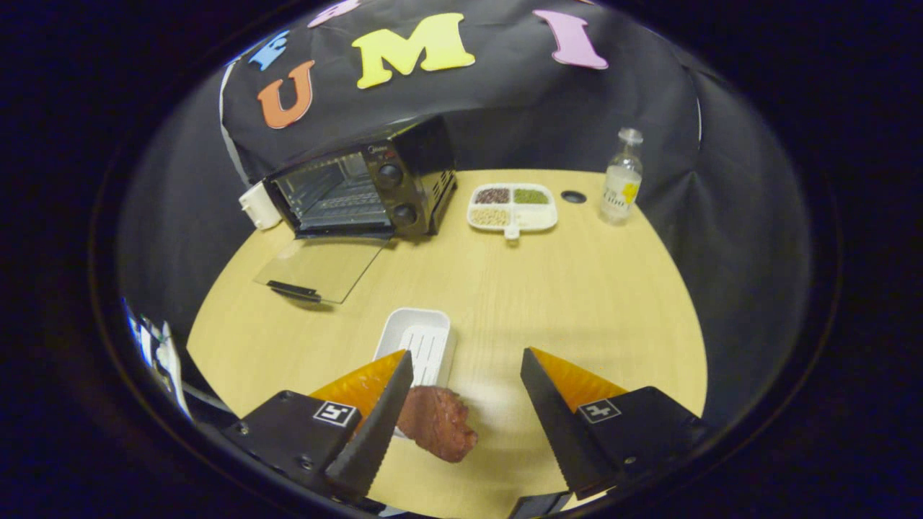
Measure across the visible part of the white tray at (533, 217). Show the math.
Actual size ≈ 16.0 cm
Edge pixels: (467, 211), (556, 211)
Apparent size = 556 − 467 = 89 px
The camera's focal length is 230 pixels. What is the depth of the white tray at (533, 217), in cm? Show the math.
Depth = focal length × actual size ÷ apparent size = 230 × 16.0 ÷ 89 = 41.3 cm
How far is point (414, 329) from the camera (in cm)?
25.5
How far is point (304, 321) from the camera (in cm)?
28.6
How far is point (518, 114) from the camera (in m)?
0.508
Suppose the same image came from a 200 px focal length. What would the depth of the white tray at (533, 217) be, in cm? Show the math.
Depth = focal length × actual size ÷ apparent size = 200 × 16.0 ÷ 89 = 36.0 cm
